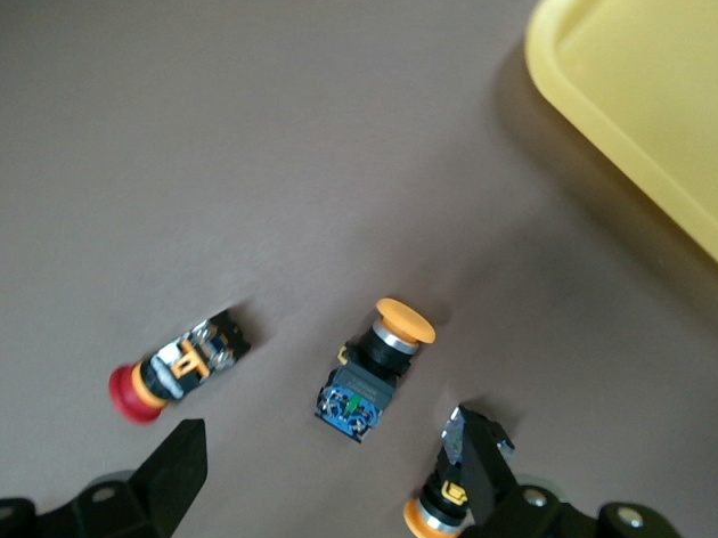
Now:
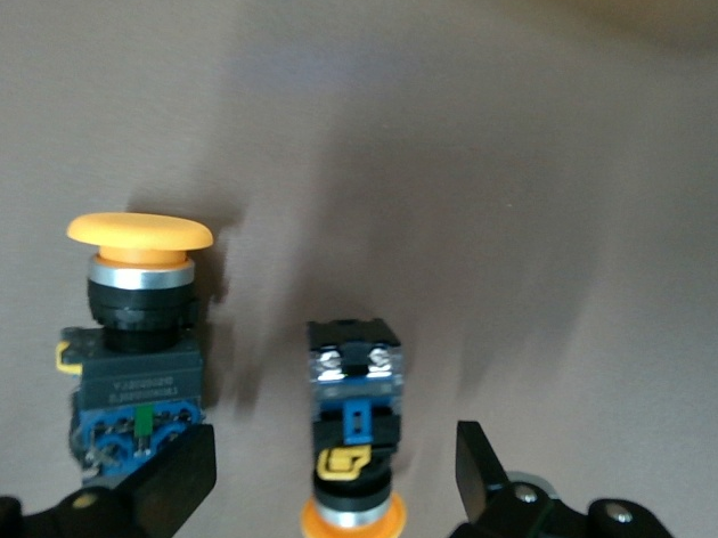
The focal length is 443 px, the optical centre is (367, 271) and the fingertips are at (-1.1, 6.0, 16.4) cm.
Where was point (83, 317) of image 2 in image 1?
[356, 339]
